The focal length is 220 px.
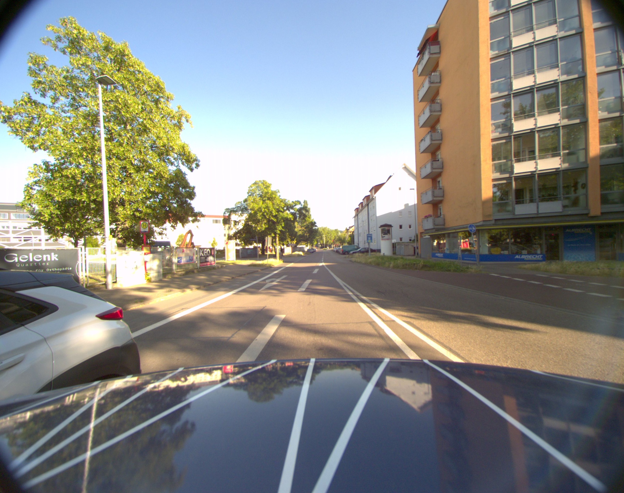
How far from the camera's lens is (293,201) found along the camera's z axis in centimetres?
2574

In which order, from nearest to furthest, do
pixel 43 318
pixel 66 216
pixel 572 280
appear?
pixel 43 318
pixel 572 280
pixel 66 216

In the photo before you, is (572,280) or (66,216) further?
(66,216)

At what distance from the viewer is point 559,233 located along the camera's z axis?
1472cm

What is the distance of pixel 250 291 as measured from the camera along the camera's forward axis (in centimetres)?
913

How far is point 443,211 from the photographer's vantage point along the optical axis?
21344 millimetres

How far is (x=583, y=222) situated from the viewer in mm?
13172

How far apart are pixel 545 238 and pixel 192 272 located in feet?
88.9

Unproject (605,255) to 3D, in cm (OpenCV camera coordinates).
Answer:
(1896, 44, 1421)

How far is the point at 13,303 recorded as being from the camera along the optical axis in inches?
54.9

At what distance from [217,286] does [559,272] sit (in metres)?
17.6

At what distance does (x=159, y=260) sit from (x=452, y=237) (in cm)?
2851

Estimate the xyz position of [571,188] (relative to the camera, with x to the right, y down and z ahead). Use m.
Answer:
(17.13, -3.97, 14.52)

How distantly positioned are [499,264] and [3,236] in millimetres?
110870

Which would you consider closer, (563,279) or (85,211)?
(563,279)

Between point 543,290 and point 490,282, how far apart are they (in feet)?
6.17

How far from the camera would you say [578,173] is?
14.0 meters

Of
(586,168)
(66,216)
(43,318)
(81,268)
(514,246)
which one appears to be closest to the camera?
(43,318)

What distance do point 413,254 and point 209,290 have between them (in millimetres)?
29139

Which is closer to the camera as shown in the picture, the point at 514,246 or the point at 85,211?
the point at 85,211

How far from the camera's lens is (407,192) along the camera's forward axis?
4682 cm

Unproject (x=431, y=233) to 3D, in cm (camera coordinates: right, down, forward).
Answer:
(1168, -154, 2166)

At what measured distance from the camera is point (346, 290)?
8.72 m
